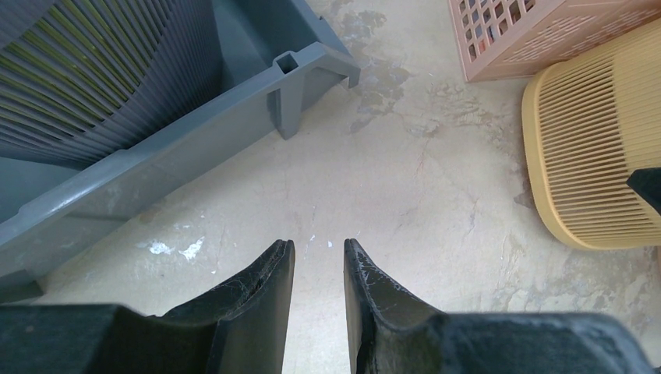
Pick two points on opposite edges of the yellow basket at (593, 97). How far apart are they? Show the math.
Actual size ≈ 22.2 cm
Opposite edges: (591, 50), (591, 248)
Size in the image = 248 − 50 = 198 px
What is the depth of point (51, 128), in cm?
16.6
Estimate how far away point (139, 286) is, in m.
0.36
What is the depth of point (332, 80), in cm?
35.1
